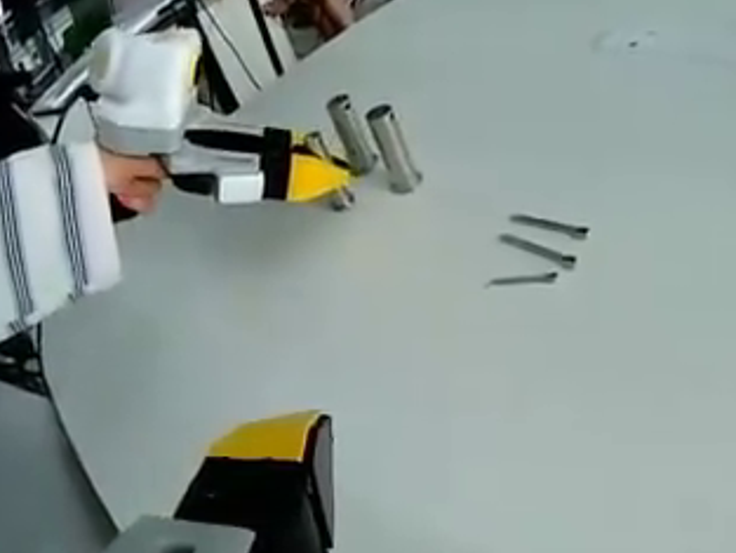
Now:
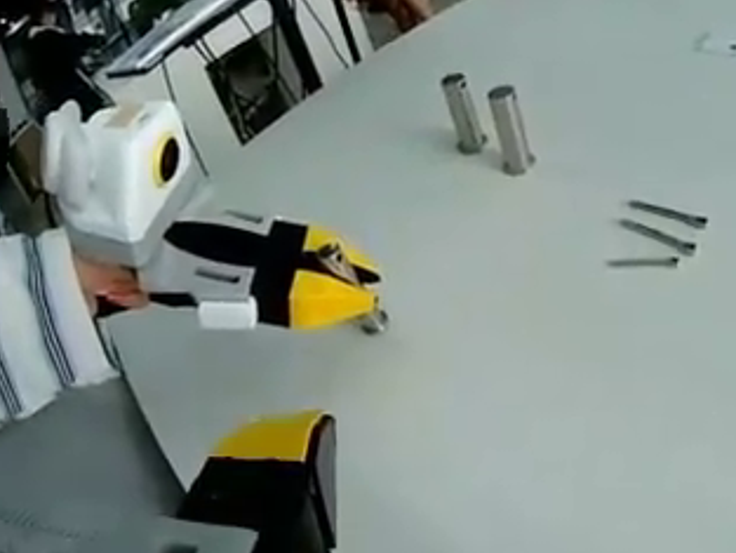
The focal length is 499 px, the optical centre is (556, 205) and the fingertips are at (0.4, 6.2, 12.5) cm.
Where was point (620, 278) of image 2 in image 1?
[498, 297]
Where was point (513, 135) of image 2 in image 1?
[396, 154]
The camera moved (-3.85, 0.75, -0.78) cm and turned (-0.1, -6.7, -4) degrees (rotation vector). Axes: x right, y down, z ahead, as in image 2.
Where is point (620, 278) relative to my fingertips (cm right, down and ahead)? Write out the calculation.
In image 1: (498, 297)
Lens distortion: small
Without the rotation = (498, 297) rotated by (0.1, 6.7, 4) degrees = (550, 293)
Shift in x = 550 − 620 = -70 px
Pixels from centre = 550 − 556 = -6 px
Depth = (focal length × move right − pixels from centre × move ahead) ÷ shift = (499 × (-3.85) − (-6) × (-0.78)) ÷ (-70) = (-1921.15 − 4.68) ÷ (-70) = -1925.83 ÷ (-70) = 27.5 cm
Right of the camera = (x − centre x) × depth ÷ focal length = (620 − 556) × 27.5 ÷ 499 = 3.5 cm
Down from the camera = (y − centre y) × depth ÷ focal length = (278 − 205) × 27.5 ÷ 499 = 4.0 cm
Offset = (right, down, depth) − fingertips = (3.5, 4.0, 27.5) − (0.4, 6.2, 12.5) = (3.1, -2.2, 15.0) cm
Would closing now pinch that exact spot? no
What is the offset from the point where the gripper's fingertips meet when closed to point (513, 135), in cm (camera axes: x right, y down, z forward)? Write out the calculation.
In image 1: (396, 154)
Lens distortion: too large to triangulate
Estimated depth ≈ 35.3 cm
Right of the camera = (x − centre x) × depth ÷ focal length = (513 − 556) × 35.3 ÷ 499 = -3.0 cm
Down from the camera = (y − centre y) × depth ÷ focal length = (135 − 205) × 35.3 ÷ 499 = -5.0 cm
Offset = (right, down, depth) − fingertips = (-3.0, -5.0, 35.3) − (0.4, 6.2, 12.5) = (-3.4, -11.2, 22.8) cm
Would closing now pinch that exact spot? no
